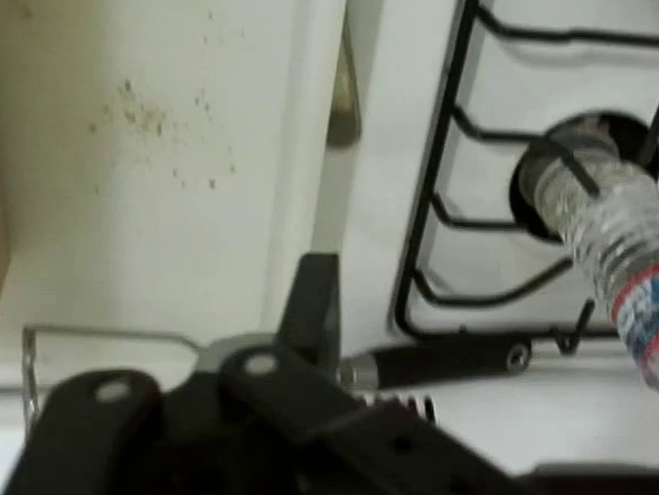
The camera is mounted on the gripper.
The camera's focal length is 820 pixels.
Is it the case that pixel (481, 94) is closer to the camera than pixel (322, 0)?
No.
What's the distance to pixel (462, 109) from the camera position? (in cm) Roughly is fine.
Relative to the camera, pixel (462, 109) sits at a depth of 44 cm.
How far are pixel (219, 328) and pixel (426, 239) from each other? (in cm) Roughly is fine.
The distance of pixel (219, 328) from pixel (426, 239) is about 13 cm.
How far is it from pixel (481, 94) over to pixel (606, 354)? (in cm) Roughly is fine.
Pixel (481, 94) and pixel (606, 354) sit about 23 cm from each other.
How far does pixel (462, 109) sit from pixel (322, 0)? (in cm) Roughly is fine.
The vector from pixel (322, 0) to pixel (462, 109) has a length of 12 cm.
Checking: how far is pixel (426, 239) from my camera right now? (in cm) Roughly is fine.
Relative to the camera, pixel (426, 239) sits at a depth of 49 cm.
